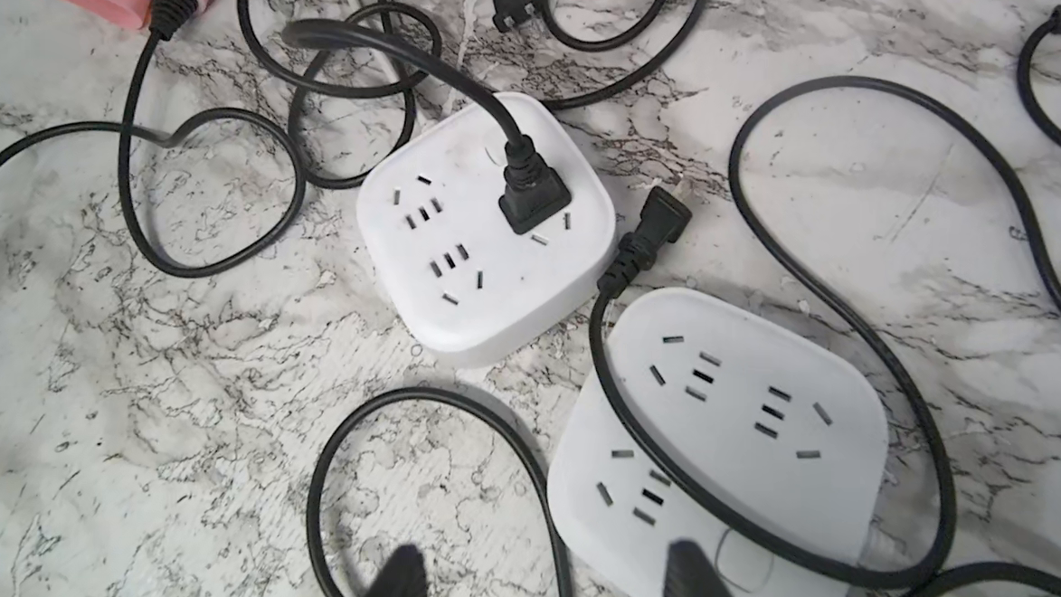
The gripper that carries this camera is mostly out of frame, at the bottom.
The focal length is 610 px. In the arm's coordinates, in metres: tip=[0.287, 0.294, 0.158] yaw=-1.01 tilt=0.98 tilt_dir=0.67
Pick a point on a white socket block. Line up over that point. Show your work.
White socket block: pixel (723, 452)
Where the gripper would land: (609, 592)
Gap right in the image ≈ 0.041 m
Gap up in the image ≈ 0.038 m
Image right, in the arm's axes = (cos(yaw), sin(yaw)) = (cos(-1.01), sin(-1.01)) = (0.532, -0.847)
Image up, in the arm's axes = (-sin(yaw), cos(yaw)) = (0.847, 0.532)
Move = gap right * image right + gap up * image up = 0.041 * (0.532, -0.847) + 0.038 * (0.847, 0.532) = (0.054, -0.015) m
Target = tip + move = (0.287, 0.294) + (0.054, -0.015) = (0.341, 0.279) m
Length of the move = sqrt(0.054^2 + (-0.015)^2) = 0.056 m
Lined up already (within 0.02 m)? 0.056 >= 0.02, so no
